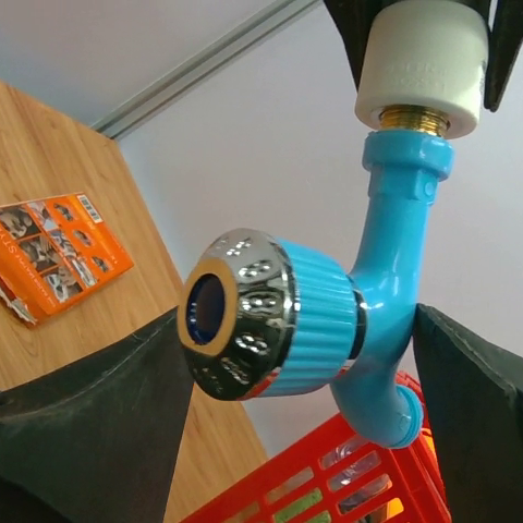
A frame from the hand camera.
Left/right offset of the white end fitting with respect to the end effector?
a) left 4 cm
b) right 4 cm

b

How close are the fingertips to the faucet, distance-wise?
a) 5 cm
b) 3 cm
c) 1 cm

a

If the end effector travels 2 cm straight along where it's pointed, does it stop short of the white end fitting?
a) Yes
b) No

a

